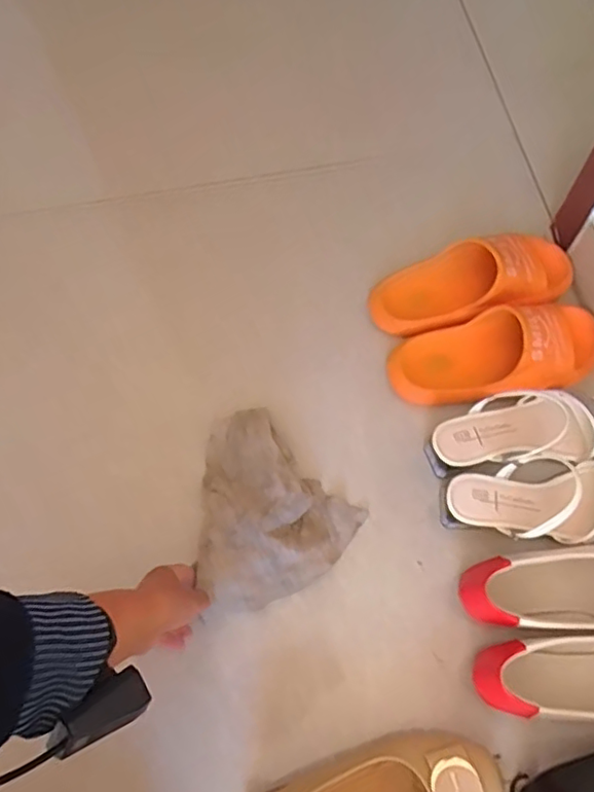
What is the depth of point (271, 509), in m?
0.653
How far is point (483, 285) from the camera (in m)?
0.725
